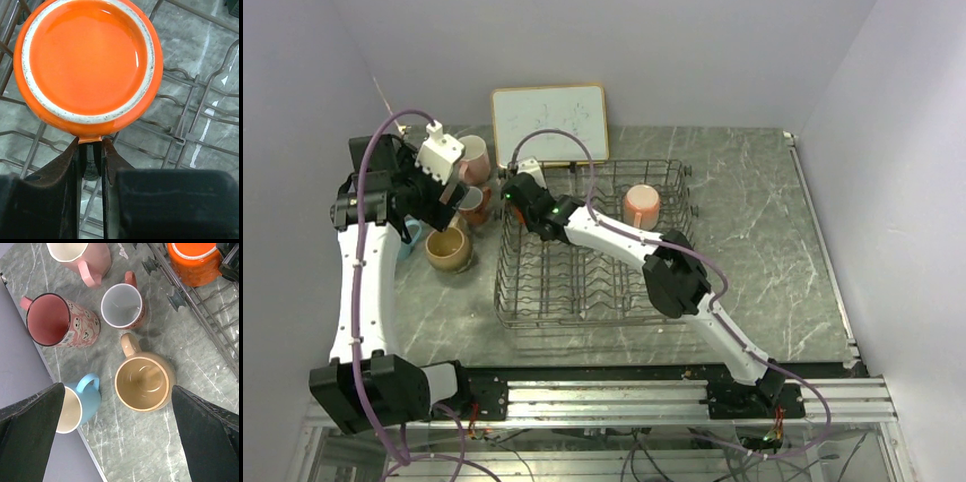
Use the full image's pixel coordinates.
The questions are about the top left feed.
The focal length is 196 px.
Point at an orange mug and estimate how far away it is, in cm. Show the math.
Location: (87, 59)
Edge pixels: (14, 72), (162, 72)
Size in the image = 162 − 14 = 148 px
True size ≈ 8.0 cm
Distance = focal length × true size / size in the image = 196 × 8.0 / 148 = 10.6 cm
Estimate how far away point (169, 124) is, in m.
0.203
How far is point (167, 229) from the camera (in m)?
0.029
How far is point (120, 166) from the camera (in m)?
0.089
